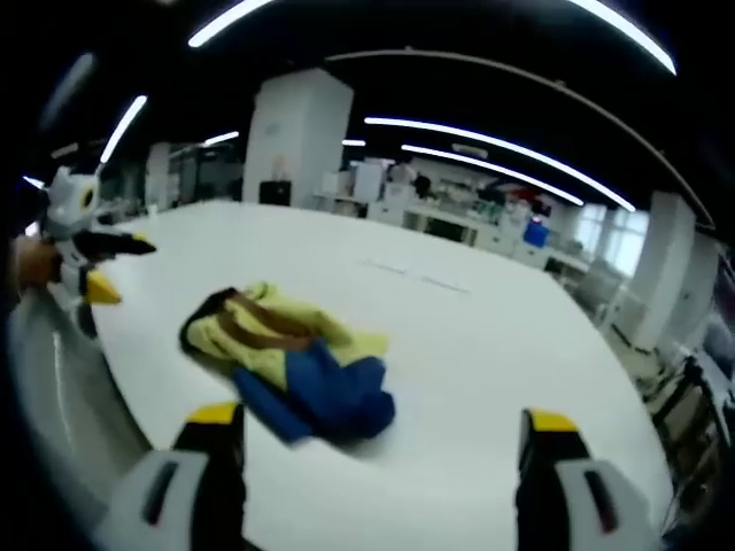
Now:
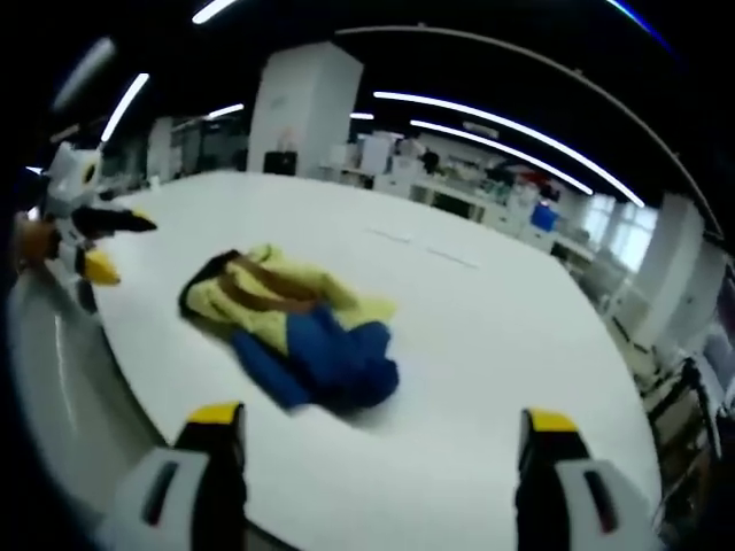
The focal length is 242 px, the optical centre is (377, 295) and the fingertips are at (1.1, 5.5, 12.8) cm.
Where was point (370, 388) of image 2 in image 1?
[367, 422]
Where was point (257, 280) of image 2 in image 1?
[255, 318]
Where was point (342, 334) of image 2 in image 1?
[338, 371]
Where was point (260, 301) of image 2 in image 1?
[258, 339]
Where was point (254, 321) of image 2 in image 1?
[253, 359]
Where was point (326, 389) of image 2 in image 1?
[325, 424]
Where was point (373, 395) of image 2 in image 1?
[371, 428]
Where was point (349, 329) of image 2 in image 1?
[345, 365]
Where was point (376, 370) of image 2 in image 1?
[372, 404]
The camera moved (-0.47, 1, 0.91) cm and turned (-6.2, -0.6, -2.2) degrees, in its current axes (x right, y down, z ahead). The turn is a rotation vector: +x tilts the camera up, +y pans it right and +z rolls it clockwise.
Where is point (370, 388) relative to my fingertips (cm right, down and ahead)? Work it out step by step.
In image 1: (367, 422)
Lens distortion: small
With the camera's turn undone = (367, 422) rotated by (6.2, 0.6, 2.2) degrees = (366, 390)
Disparity in x = 366 − 370 = -4 px, too small to triangulate
Depth by eye ≈ 17.9 cm
Right of the camera ≈ -0.6 cm
Down from the camera ≈ 7.3 cm
From the fingertips = (right, down, depth) − fingertips = (-0.6, 7.3, 17.9) − (1.1, 5.5, 12.8) = (-1.7, 1.8, 5.1) cm
Between the fingers? no
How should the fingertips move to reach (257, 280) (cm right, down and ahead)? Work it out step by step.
In image 1: (255, 318)
Lens distortion: small
With the camera's turn undone = (255, 318) rotated by (6.2, 0.6, 2.2) degrees = (258, 287)
Disparity in y = 287 − 280 = 7 px, too small to triangulate
Depth by eye ≈ 24.0 cm
Right of the camera ≈ -13.1 cm
Down from the camera ≈ -1.6 cm
From the fingertips = (right, down, depth) − fingertips = (-13.1, -1.6, 24.0) − (1.1, 5.5, 12.8) = (-14.2, -7.1, 11.2) cm
Between the fingers? no
